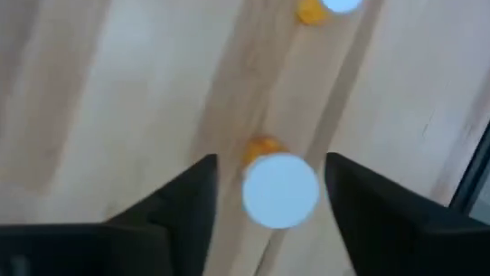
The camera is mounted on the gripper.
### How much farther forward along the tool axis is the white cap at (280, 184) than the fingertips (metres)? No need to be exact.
roughly 0.06m

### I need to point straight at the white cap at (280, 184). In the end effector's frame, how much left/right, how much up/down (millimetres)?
right: 12mm, down: 43mm

